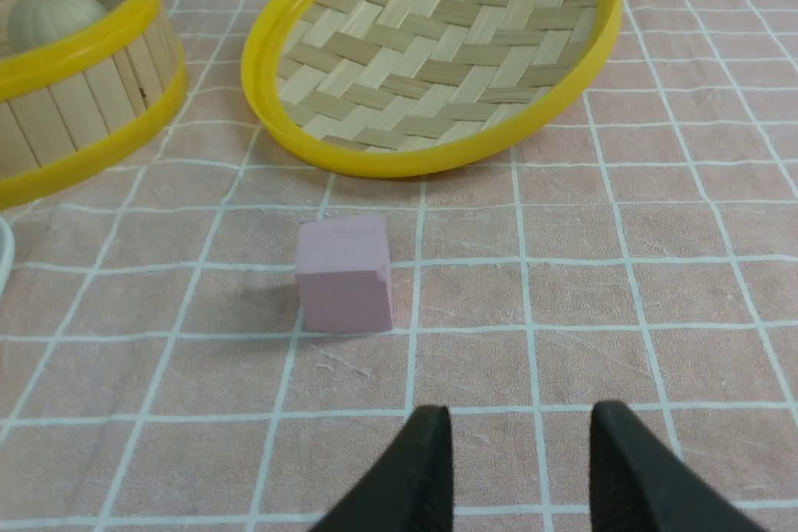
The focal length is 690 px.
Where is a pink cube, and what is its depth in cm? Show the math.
Position in the image: (343, 266)
Edge pixels: (341, 218), (345, 332)
Apparent size = √((345 - 341)² + (332 - 218)²) = 114 px
Real size ≈ 4.7 cm
Depth = focal length × real size / apparent size = 690 × 4.7 / 114 = 28.4 cm
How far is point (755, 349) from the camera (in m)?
0.281
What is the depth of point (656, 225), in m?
0.337
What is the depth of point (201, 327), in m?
0.287
